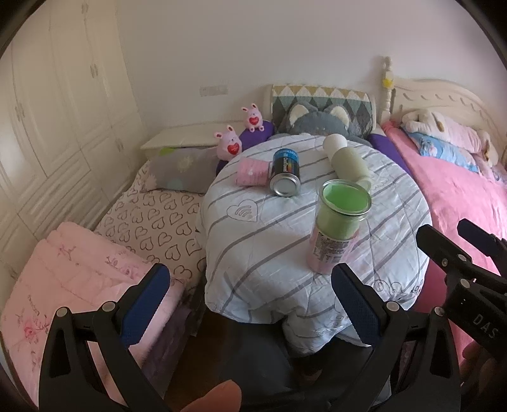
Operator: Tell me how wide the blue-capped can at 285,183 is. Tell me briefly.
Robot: Best guess: 5.7 centimeters.
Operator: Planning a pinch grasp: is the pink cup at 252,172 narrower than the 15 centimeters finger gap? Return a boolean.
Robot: True
